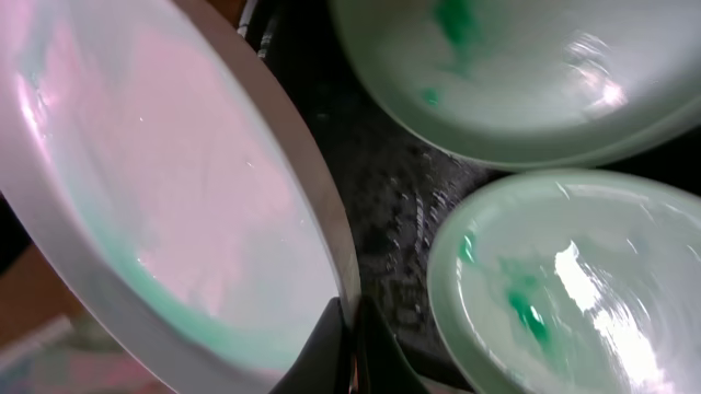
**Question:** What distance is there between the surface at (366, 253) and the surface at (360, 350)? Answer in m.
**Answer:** 0.243 metres

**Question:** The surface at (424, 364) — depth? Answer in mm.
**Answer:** 330 millimetres

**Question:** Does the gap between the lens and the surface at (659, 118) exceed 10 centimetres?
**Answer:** yep

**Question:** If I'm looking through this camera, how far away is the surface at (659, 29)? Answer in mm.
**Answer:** 150 millimetres

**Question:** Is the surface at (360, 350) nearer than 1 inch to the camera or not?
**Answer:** nope

